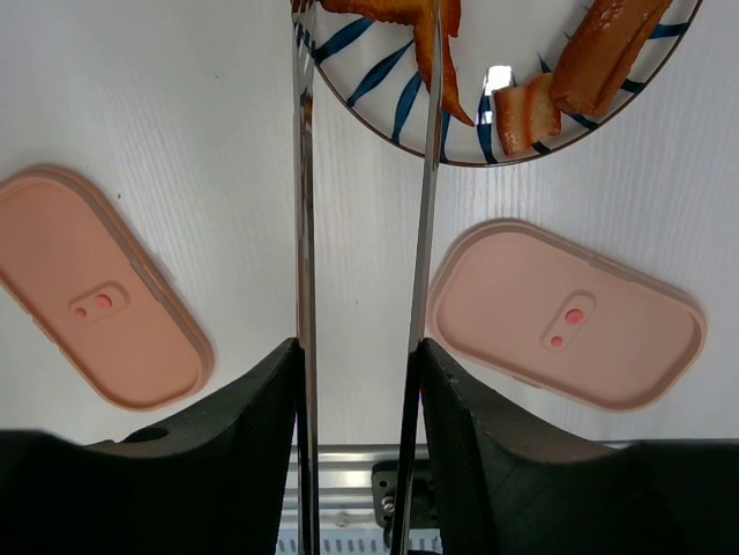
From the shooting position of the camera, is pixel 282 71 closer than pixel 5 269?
Yes

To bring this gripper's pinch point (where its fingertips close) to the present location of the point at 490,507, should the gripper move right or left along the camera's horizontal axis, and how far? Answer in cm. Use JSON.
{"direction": "right", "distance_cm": 2.1}

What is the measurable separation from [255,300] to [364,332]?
79mm

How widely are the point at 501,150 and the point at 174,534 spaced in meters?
0.246

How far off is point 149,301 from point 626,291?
31.9 cm

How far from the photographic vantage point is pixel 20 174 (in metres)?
0.279

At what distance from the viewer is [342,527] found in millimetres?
403

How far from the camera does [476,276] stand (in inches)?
11.49

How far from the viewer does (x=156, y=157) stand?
274 mm

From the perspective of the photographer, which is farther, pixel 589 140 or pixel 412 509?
pixel 412 509

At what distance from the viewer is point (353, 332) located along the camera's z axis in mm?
321

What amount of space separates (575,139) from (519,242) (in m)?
0.066

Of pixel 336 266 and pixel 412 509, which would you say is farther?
pixel 412 509

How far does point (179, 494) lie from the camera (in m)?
0.050

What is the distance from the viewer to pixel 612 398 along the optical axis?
13.02 inches

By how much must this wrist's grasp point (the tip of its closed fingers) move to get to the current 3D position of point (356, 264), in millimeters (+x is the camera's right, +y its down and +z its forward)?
(-5, -31, 149)

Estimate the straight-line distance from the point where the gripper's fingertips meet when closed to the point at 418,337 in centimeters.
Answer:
16.7

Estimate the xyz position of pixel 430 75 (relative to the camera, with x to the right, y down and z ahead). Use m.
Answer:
(0.032, -0.109, 0.238)

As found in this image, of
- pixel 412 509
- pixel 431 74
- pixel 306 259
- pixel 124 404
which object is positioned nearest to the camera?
pixel 431 74

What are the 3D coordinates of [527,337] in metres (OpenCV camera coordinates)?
(0.109, 0.038, 0.311)

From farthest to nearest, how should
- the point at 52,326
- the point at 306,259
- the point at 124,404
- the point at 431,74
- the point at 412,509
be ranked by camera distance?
the point at 412,509
the point at 124,404
the point at 52,326
the point at 306,259
the point at 431,74

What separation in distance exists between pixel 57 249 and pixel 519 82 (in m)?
0.304

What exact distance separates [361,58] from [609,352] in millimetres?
251

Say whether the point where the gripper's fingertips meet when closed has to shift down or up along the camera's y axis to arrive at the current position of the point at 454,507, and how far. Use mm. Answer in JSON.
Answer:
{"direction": "down", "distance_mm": 23}

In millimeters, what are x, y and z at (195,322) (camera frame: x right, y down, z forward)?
(-124, 29, 324)

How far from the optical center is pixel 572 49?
0.220m

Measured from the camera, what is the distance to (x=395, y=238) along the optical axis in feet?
0.949
